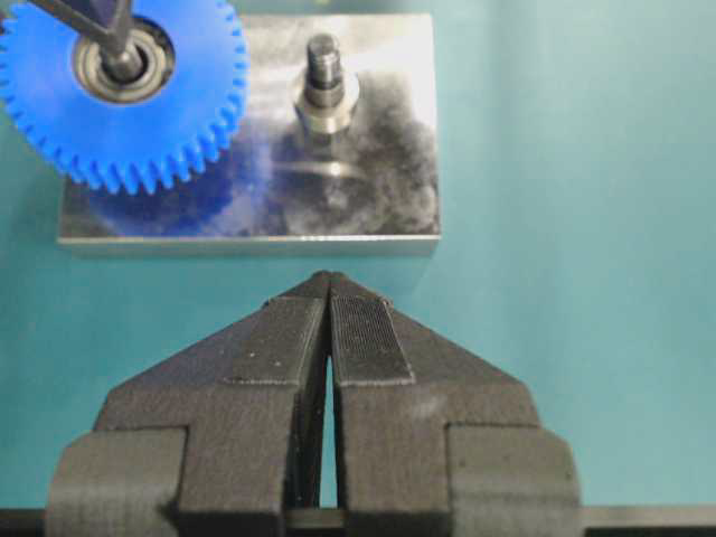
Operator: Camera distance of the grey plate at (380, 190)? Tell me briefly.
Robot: The camera sees the grey plate at (380, 190) at a depth of 28.4 cm.
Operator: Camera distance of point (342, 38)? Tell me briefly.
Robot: The camera sees point (342, 38) at a depth of 30.2 cm.
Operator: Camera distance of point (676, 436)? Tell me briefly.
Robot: The camera sees point (676, 436) at a depth of 28.0 cm.
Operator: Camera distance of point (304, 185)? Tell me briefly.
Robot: The camera sees point (304, 185) at a depth of 28.5 cm.
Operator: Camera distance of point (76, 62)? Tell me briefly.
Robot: The camera sees point (76, 62) at a depth of 24.5 cm.
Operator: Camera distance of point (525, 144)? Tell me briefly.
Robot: The camera sees point (525, 144) at a depth of 31.4 cm.
